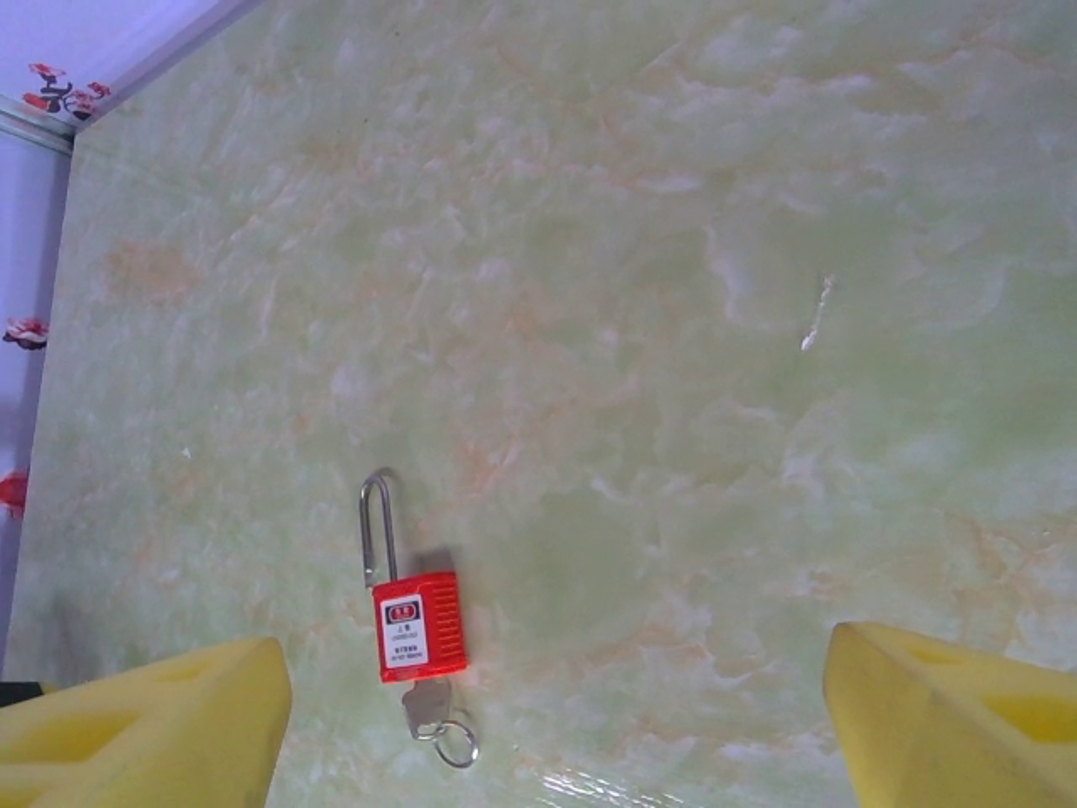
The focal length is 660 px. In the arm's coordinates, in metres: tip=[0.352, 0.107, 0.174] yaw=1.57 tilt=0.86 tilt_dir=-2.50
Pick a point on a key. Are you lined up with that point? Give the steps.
Key: at (428, 702)
Spot straight below the gripper: (828, 592)
Offset right in the image ≈ -0.175 m
Offset up in the image ≈ -0.050 m
Image right, in the arm's axes = (cos(yaw), sin(yaw)) = (cos(1.57), sin(1.57)) = (0.001, 1.000)
Image up, in the arm's axes = (-sin(yaw), cos(yaw)) = (-1.000, 0.001)
Move = offset right * image right + offset up * image up = -0.175 * (0.001, 1.000) + (-0.050) * (-1.000, 0.001) = (0.050, -0.175) m
Target = tip + move = (0.352, 0.107) + (0.050, -0.175) = (0.402, -0.068) m
Distance to move = sqrt(0.050^2 + (-0.175)^2) = 0.182 m
Lined up (within 0.02 m)? 0.182 >= 0.02, so no
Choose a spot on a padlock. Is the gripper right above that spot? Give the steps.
Padlock: at (416, 610)
Spot straight below the gripper: (828, 592)
Offset right in the image ≈ -0.174 m
Offset up in the image ≈ -0.009 m
Image right, in the arm's axes = (cos(yaw), sin(yaw)) = (cos(1.57), sin(1.57)) = (0.001, 1.000)
Image up, in the arm's axes = (-sin(yaw), cos(yaw)) = (-1.000, 0.001)
Move = offset right * image right + offset up * image up = -0.174 * (0.001, 1.000) + (-0.009) * (-1.000, 0.001) = (0.009, -0.174) m
Target = tip + move = (0.352, 0.107) + (0.009, -0.174) = (0.361, -0.067) m
Distance to move = sqrt(0.009^2 + (-0.174)^2) = 0.174 m
Lined up (within 0.02 m)? 0.174 >= 0.02, so no
